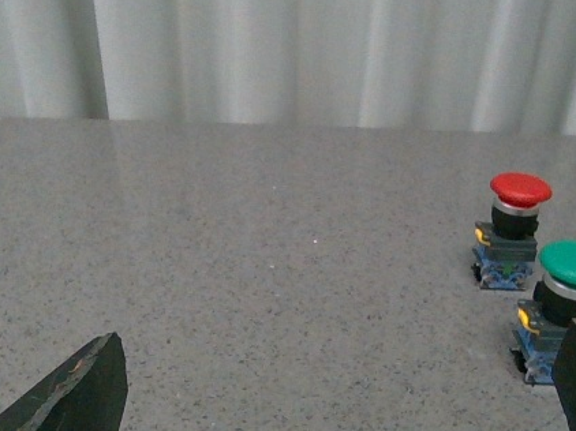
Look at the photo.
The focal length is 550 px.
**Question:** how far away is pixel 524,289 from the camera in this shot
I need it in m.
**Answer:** 0.380 meters.

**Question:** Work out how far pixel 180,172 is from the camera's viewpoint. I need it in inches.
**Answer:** 22.0 inches.

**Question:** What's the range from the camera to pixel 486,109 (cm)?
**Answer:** 67.3 centimeters.

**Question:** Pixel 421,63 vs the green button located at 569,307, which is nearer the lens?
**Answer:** The green button located at 569,307.

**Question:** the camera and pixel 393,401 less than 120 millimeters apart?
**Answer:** No.

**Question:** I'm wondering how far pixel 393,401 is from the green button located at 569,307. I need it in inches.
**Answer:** 4.0 inches.

